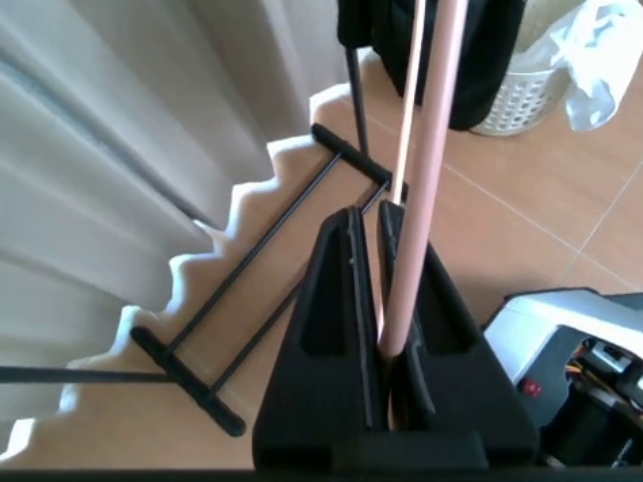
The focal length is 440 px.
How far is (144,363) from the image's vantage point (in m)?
1.189

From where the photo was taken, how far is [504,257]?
45.22 inches

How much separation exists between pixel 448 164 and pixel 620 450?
0.792 meters

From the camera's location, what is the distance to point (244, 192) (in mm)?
1306

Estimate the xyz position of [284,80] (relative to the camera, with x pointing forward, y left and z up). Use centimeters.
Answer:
(106.1, 8.5, 38.6)

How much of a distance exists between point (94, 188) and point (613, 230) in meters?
1.228

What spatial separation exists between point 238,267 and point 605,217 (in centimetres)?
99.8

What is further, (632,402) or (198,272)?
(198,272)

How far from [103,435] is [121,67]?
93.9 cm

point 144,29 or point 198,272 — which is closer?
point 144,29

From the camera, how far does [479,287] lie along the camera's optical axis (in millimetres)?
1135

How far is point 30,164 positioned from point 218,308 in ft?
2.067

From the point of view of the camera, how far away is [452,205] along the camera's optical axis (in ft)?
4.006

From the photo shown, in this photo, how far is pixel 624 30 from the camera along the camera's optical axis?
910mm

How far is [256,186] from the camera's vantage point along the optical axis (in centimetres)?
130.3

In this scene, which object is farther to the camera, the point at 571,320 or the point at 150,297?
the point at 150,297

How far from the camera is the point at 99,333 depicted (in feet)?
3.593

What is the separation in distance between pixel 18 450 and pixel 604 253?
5.313 ft

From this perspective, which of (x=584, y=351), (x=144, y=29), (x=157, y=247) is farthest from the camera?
(x=157, y=247)

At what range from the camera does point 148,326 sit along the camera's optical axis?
4.013 feet

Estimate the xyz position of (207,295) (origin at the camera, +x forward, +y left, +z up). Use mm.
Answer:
(1225, 310, -152)

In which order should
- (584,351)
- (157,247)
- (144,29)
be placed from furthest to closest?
(157,247), (584,351), (144,29)

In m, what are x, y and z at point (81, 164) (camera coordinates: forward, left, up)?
(0.757, 0.405, 0.130)
